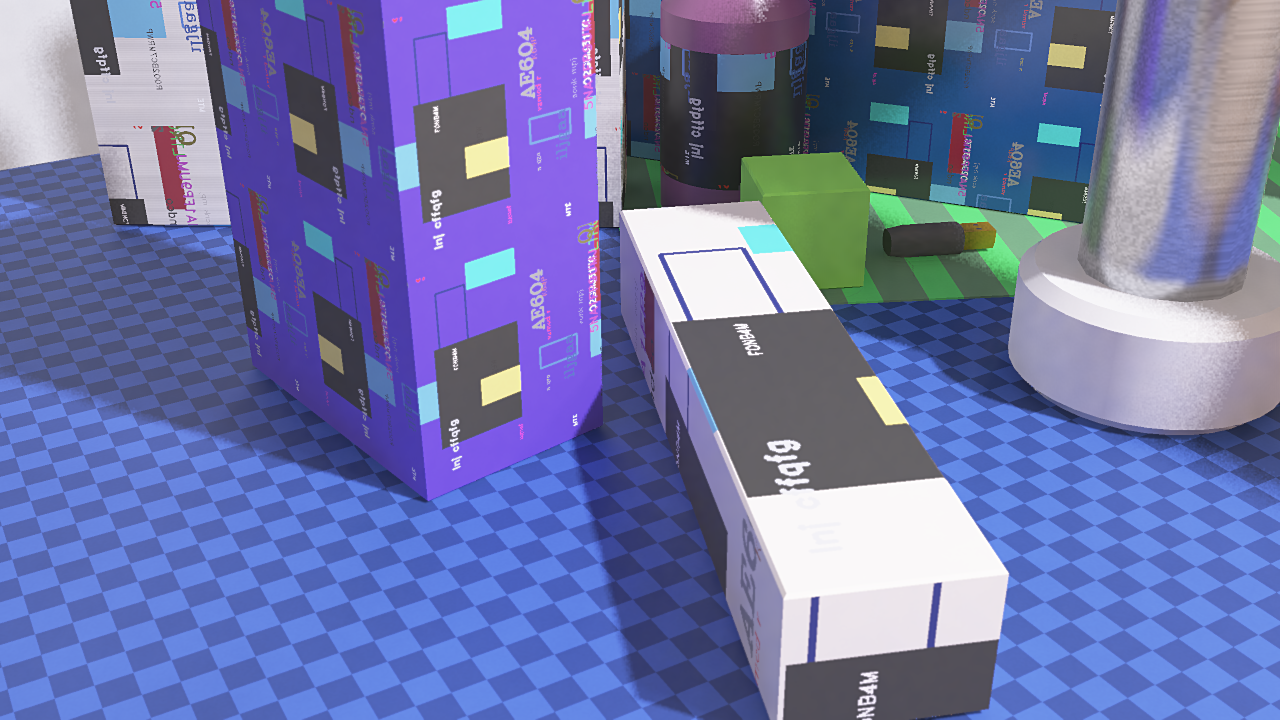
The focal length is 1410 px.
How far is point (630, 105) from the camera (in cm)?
57.6
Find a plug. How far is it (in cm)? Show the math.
Location: (937, 238)
Opposite edges: (883, 242), (995, 235)
Apparent size = sqrt((995 - 883)^2 + (242 - 235)^2) = 112 px
True size: about 4.1 cm
Distance from the camera = focal length * true size / apparent size = 1410 * 4.1 / 112 = 51.6 cm
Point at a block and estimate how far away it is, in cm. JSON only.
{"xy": [814, 211], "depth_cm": 45.8}
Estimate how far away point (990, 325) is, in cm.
45.0
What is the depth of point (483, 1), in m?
0.319
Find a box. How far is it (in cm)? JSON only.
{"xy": [806, 478], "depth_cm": 30.5}
